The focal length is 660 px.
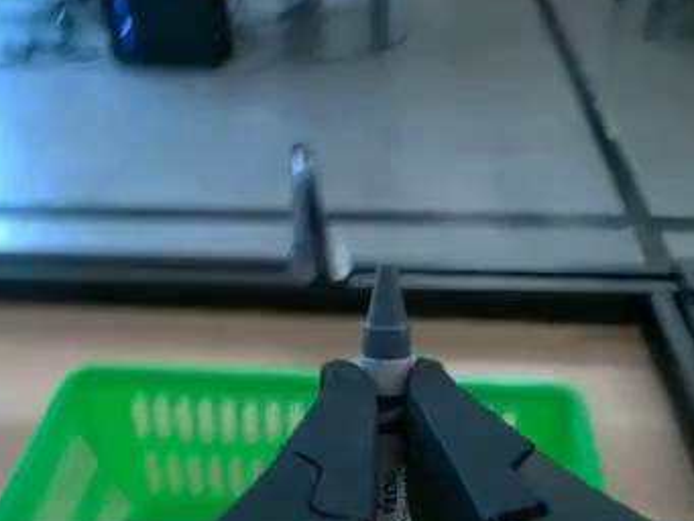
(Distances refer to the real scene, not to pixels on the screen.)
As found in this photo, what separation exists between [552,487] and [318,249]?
223 mm

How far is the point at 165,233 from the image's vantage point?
1.916 m

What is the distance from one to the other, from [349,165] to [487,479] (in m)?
2.159

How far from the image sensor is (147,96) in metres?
2.661

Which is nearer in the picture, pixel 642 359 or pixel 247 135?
pixel 642 359

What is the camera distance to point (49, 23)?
3.329 metres

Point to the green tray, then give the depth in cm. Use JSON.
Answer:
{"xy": [224, 448], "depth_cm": 20.6}

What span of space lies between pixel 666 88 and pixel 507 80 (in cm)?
60.0

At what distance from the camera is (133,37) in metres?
2.864

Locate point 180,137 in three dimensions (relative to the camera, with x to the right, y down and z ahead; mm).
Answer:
(-603, -443, 2388)

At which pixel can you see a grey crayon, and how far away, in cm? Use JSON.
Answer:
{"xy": [385, 328], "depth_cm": 10.0}

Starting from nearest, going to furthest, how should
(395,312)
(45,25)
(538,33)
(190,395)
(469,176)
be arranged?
(395,312), (190,395), (469,176), (538,33), (45,25)

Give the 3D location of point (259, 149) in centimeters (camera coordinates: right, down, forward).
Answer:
(-30.5, -38.4, 230.6)

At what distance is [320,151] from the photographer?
2.279 metres

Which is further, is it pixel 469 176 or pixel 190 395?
pixel 469 176

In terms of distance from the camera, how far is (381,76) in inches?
108.21

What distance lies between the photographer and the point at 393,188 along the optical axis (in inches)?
81.82

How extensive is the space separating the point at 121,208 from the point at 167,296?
183.7 cm

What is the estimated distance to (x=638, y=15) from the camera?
10.517ft
